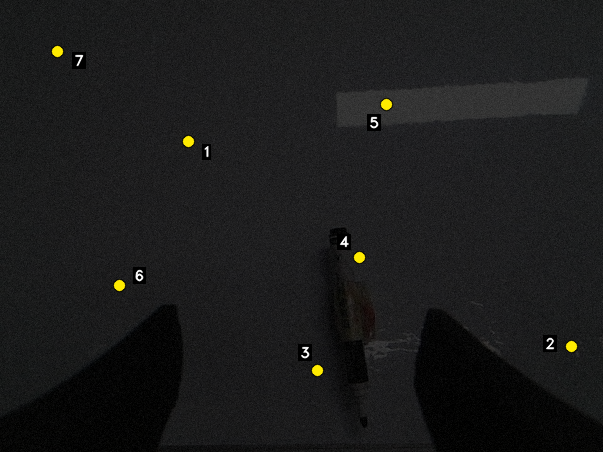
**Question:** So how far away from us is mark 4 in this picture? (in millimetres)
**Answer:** 364

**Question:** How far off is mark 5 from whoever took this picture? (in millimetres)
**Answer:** 393

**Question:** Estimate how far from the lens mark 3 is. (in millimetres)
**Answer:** 347

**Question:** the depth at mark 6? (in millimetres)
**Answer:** 363

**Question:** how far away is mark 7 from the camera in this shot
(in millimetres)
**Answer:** 411

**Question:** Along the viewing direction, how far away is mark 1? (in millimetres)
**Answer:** 389

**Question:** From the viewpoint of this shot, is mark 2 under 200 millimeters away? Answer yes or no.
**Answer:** No

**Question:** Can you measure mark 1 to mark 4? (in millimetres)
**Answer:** 170

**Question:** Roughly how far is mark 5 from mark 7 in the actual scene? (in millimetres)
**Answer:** 291

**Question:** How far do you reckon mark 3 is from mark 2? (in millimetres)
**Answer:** 190

